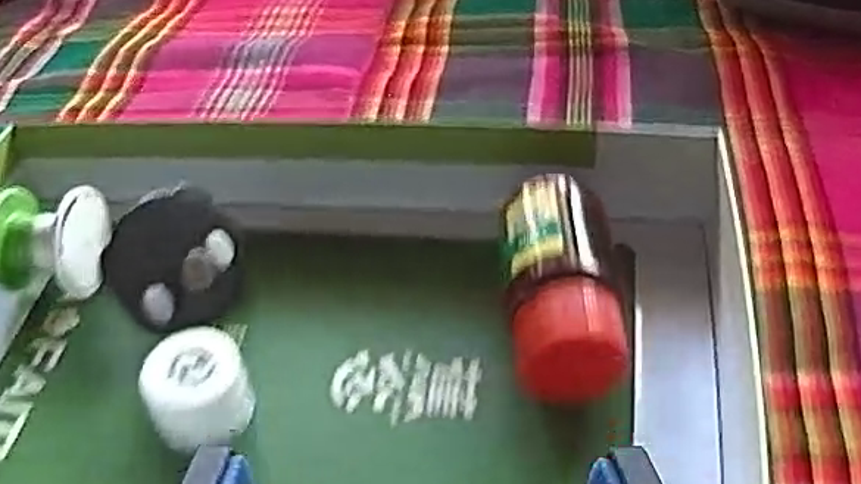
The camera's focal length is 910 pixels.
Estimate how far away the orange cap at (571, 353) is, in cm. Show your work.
True size ≈ 3.3 cm
Edges: (560, 276), (579, 404)
Apparent size = √((579 − 560)² + (404 − 276)²) = 129 px
Distance from the camera = focal length × true size / apparent size = 910 × 3.3 / 129 = 23.3 cm
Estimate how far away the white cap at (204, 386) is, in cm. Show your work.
True size ≈ 2.8 cm
Edges: (143, 405), (246, 374)
Apparent size = √((246 − 143)² + (405 − 374)²) = 108 px
Distance from the camera = focal length × true size / apparent size = 910 × 2.8 / 108 = 23.6 cm
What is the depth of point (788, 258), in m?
0.27
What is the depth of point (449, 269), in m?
0.27
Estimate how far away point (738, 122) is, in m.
0.32
